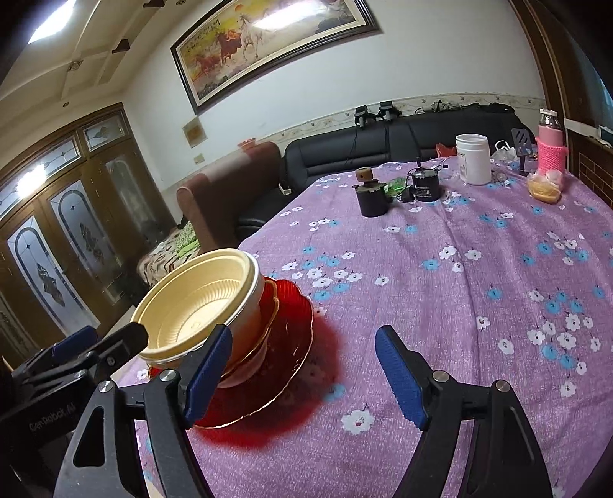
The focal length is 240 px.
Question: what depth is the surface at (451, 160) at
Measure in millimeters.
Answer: 534

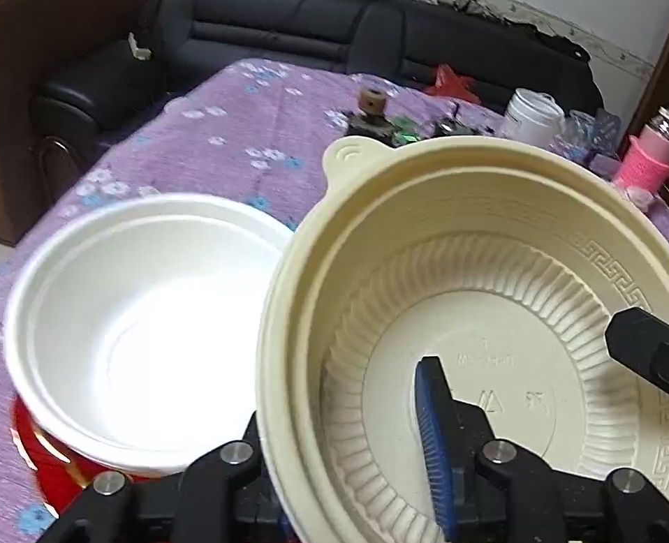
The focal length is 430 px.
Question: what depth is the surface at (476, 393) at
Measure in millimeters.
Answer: 132

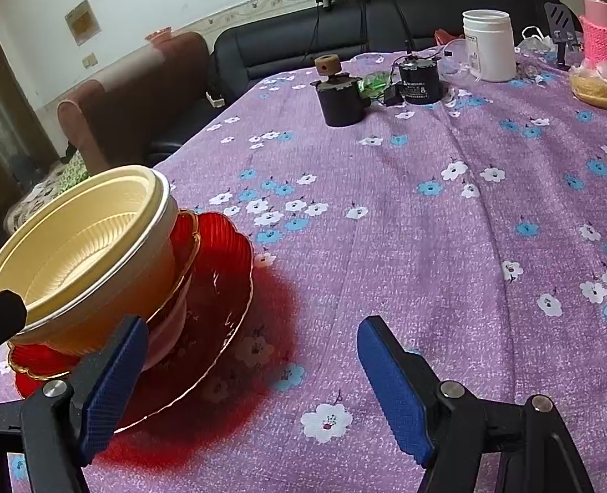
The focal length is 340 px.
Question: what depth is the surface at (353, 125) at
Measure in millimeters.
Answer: 426

